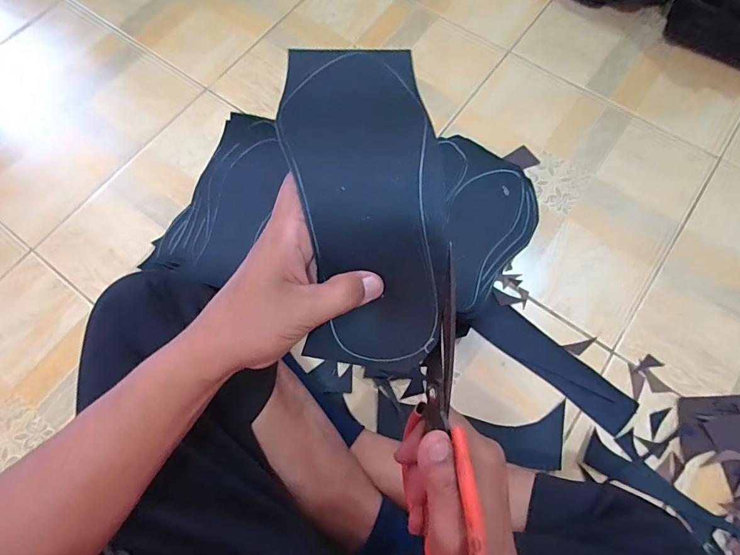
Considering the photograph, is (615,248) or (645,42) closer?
(615,248)

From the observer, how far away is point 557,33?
795 mm

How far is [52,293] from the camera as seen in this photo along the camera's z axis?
0.615m

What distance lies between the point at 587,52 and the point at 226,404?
85.7cm

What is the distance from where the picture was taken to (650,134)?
735 mm

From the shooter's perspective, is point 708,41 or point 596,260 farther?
point 708,41

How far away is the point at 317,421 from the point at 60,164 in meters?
0.616

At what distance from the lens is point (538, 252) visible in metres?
0.654

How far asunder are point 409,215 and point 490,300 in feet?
1.315

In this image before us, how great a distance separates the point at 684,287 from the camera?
640 millimetres

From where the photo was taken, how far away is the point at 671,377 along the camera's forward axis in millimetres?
596

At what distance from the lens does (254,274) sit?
25.0 cm

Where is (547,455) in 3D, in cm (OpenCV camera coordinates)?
(22.9, 23.0, 54.7)

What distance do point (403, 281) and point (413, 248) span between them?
0.075ft

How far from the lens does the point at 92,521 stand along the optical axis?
0.250 metres

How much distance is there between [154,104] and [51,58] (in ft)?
0.730

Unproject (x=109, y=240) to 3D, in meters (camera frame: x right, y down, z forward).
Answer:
(-0.418, -0.059, 0.649)

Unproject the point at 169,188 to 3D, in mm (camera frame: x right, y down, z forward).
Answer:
(-333, -147, 674)

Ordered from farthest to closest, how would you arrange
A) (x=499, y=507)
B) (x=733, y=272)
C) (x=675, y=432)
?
(x=733, y=272) → (x=675, y=432) → (x=499, y=507)

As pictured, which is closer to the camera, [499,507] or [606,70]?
[499,507]

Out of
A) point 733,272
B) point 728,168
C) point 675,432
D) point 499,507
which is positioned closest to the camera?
point 499,507

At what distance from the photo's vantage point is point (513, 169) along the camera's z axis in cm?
64.5
